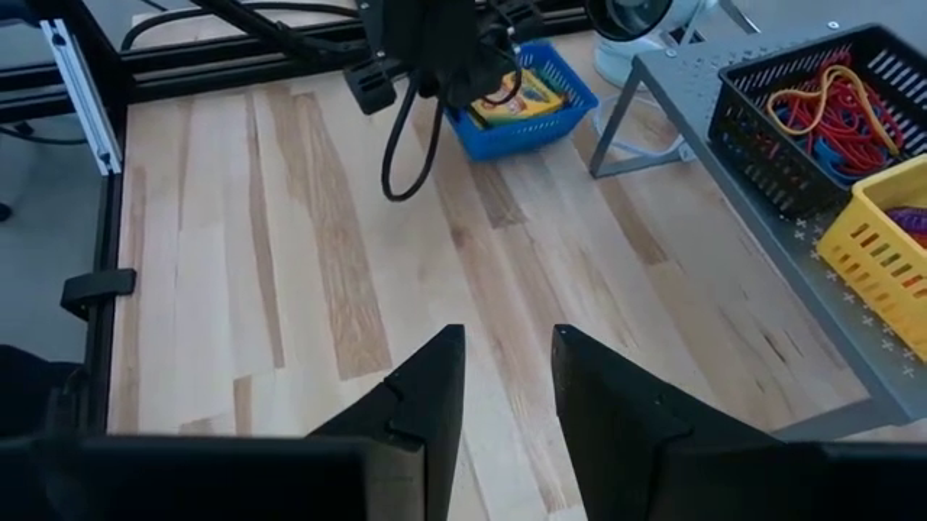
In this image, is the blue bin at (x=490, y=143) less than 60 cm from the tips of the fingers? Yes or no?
Yes
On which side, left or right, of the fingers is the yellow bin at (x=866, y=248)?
right
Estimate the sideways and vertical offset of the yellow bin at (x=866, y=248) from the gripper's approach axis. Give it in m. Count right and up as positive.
(0.221, -0.030)
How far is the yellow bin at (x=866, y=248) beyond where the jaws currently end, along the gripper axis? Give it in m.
0.159
